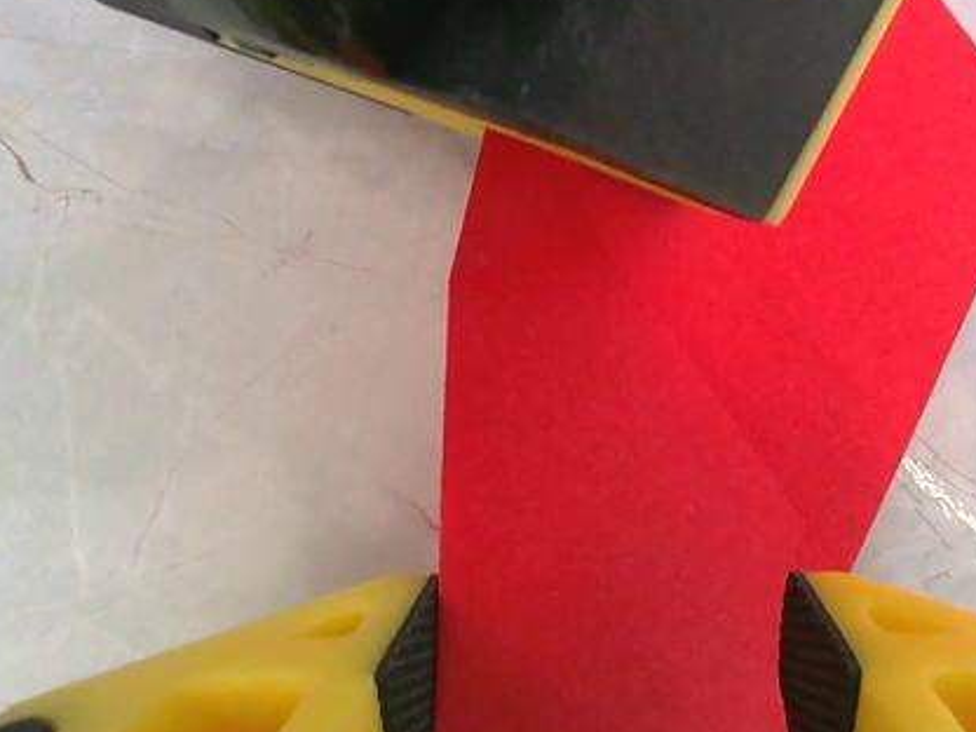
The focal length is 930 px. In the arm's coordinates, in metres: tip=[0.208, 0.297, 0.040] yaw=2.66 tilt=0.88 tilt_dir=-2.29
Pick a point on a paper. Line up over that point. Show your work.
Paper: pixel (639, 453)
Where the gripper would land: (562, 623)
Offset right in the image ≈ 0.011 m
Offset up in the image ≈ 0.022 m
Image right, in the arm's axes = (cos(yaw), sin(yaw)) = (cos(2.66), sin(2.66)) = (-0.886, 0.463)
Image up, in the arm's axes = (-sin(yaw), cos(yaw)) = (-0.463, -0.886)
Move = offset right × image right + offset up × image up = 0.011 × (-0.886, 0.463) + 0.022 × (-0.463, -0.886) = (-0.020, -0.014) m
New position = tip + move = (0.208, 0.297) + (-0.020, -0.014) = (0.188, 0.283) m
Length of the move = √((-0.020)² + (-0.014)²) = 0.024 m
Lined up before the move (within 0.02 m)? 0.024 ≥ 0.02, so no
